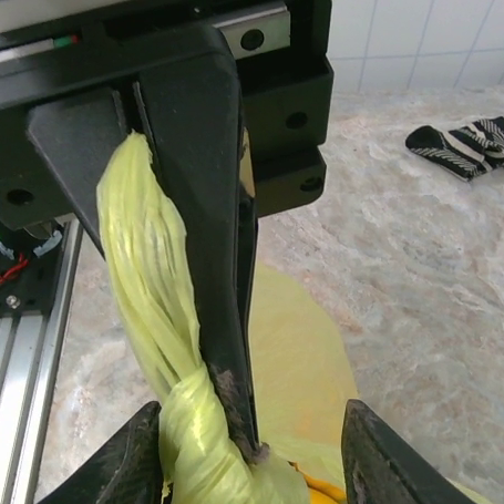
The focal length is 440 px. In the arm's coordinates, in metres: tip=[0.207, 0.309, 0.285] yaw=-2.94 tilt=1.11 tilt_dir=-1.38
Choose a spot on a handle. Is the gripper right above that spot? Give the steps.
Handle: at (147, 288)
Spot straight below the gripper: (255, 424)
Offset right in the picture ≈ -0.019 m
Offset up in the picture ≈ 0.013 m
Picture right, in the arm's axes = (cos(yaw), sin(yaw)) = (cos(-2.94), sin(-2.94)) = (-0.980, -0.200)
Picture up, in the arm's axes = (-sin(yaw), cos(yaw)) = (0.200, -0.980)
Move = offset right × picture right + offset up × picture up = -0.019 × (-0.980, -0.200) + 0.013 × (0.200, -0.980) = (0.021, -0.009) m
Goal = tip + move = (0.207, 0.309) + (0.021, -0.009) = (0.228, 0.300) m
Length of the move = √(0.021² + (-0.009)²) = 0.023 m
Lined up (within 0.02 m)? 0.023 ≥ 0.02, so no
